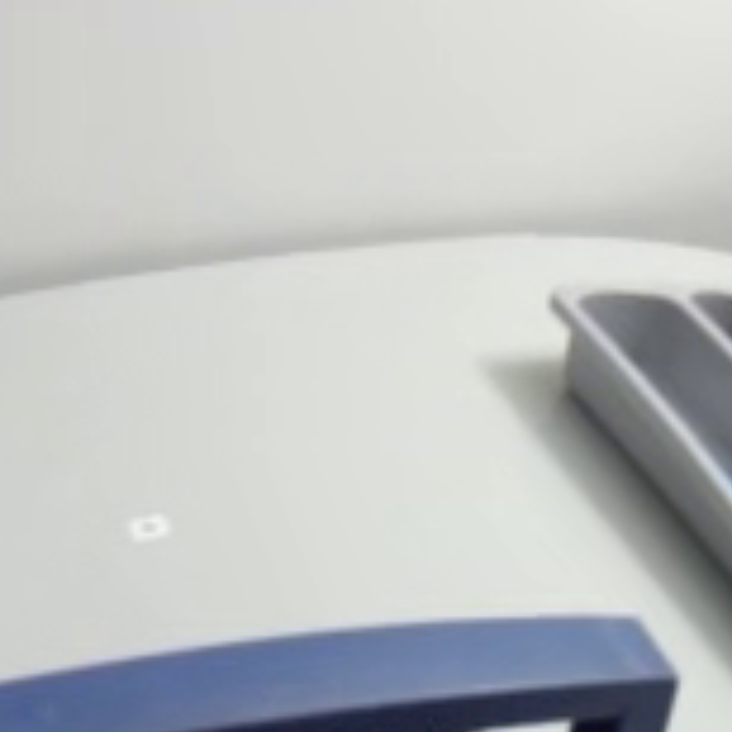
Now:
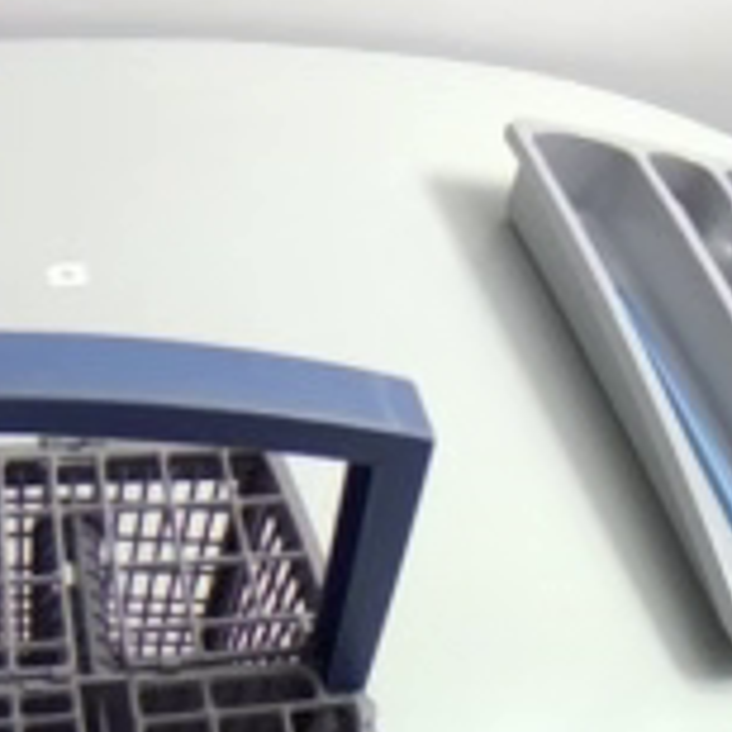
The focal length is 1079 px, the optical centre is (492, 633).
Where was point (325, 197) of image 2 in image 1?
[385, 403]
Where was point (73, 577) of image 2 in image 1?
out of view
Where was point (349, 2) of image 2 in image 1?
[357, 198]
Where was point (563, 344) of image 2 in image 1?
[655, 508]
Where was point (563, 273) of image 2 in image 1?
[642, 437]
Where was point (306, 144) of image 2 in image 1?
[352, 352]
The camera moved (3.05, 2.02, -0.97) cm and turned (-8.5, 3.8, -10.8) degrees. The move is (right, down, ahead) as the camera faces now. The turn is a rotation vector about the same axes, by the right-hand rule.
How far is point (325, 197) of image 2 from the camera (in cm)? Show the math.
Match in image 1: (385, 403)
Lens distortion: too large to triangulate
Estimated depth ≈ 58.0 cm
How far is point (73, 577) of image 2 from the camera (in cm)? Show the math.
Match in image 1: out of view, so can't triangulate
Estimated depth ≈ 24.9 cm
